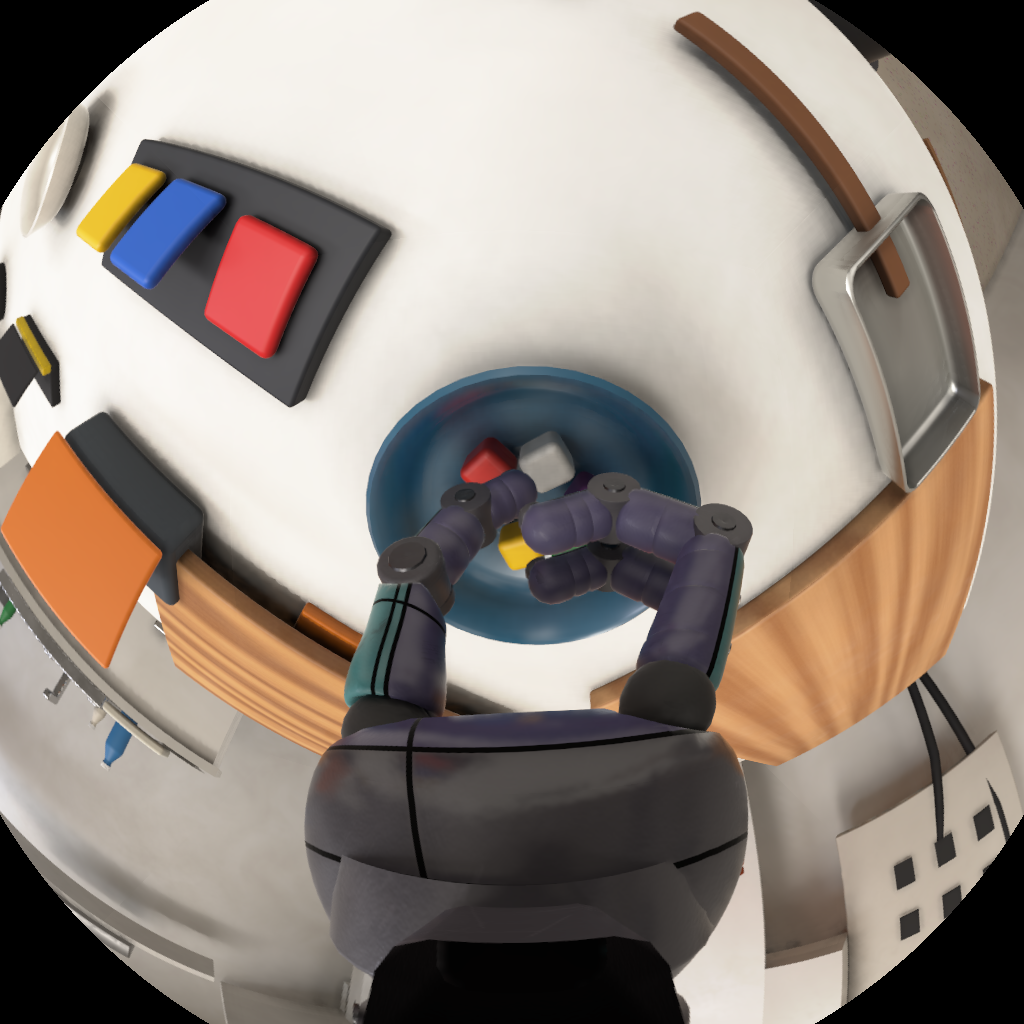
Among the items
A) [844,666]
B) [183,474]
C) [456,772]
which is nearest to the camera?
[456,772]

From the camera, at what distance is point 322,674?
18.7cm

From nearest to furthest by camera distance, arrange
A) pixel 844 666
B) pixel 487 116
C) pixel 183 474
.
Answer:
pixel 487 116 → pixel 183 474 → pixel 844 666

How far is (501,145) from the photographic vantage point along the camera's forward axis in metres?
0.071

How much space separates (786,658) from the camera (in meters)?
0.177

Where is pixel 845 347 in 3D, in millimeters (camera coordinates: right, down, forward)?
(130, -64, 85)

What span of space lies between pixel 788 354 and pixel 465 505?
13.1 cm

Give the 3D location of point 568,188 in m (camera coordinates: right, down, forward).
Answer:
(0.018, -0.101, 0.079)

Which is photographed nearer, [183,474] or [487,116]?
[487,116]

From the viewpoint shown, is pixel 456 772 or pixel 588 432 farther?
pixel 588 432

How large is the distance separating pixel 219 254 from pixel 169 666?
1.174 metres

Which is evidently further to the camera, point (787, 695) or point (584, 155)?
point (787, 695)

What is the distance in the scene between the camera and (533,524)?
0.065m

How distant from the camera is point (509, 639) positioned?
142 millimetres

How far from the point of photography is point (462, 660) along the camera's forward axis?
0.710 ft

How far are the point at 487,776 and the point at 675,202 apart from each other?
0.475 feet

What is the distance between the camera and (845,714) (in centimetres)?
26.8

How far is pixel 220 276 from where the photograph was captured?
0.078 m

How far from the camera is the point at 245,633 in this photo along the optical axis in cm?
17.5

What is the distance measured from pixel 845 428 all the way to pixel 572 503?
0.498 feet

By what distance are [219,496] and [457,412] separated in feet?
0.525

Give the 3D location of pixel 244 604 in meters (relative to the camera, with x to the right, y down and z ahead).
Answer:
(-0.160, 0.055, 0.167)

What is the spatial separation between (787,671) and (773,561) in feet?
0.369
